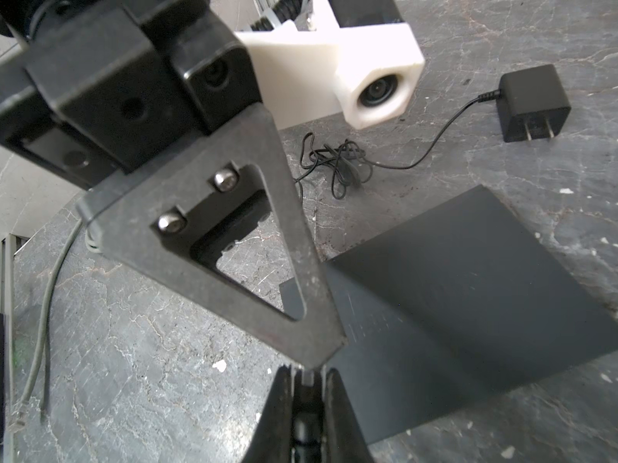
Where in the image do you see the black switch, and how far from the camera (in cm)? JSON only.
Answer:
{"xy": [533, 100], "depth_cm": 19.0}

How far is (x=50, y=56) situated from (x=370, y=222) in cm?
20.0

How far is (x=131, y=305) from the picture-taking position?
283 mm

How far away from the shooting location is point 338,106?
0.125 metres

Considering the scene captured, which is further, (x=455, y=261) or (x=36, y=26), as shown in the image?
(x=455, y=261)

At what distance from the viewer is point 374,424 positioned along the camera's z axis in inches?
5.29

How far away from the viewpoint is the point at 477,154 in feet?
0.710

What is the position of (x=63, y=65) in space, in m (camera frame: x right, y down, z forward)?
(-0.057, -0.036, 0.061)

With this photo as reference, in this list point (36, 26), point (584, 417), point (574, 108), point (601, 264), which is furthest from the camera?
point (574, 108)

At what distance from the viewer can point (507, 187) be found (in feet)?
0.634

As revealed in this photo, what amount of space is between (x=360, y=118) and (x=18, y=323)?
502mm

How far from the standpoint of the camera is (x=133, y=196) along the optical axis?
0.260 ft

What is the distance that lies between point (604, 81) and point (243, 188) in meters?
0.298

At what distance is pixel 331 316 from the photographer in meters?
0.079

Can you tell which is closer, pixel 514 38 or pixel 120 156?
pixel 120 156

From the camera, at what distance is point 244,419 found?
183 millimetres

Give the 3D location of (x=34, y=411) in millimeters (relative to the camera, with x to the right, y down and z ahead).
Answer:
(-276, 170, 262)

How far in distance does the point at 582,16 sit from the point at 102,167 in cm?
40.3
